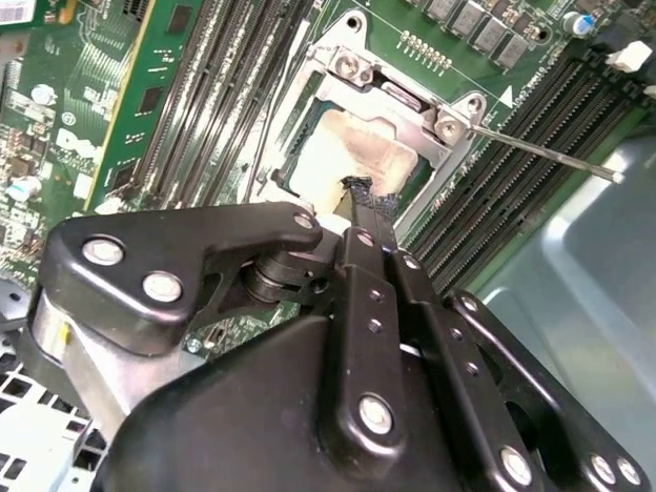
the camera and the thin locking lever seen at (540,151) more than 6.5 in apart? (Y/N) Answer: N
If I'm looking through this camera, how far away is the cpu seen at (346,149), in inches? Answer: 7 in
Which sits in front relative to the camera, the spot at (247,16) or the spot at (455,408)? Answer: the spot at (455,408)
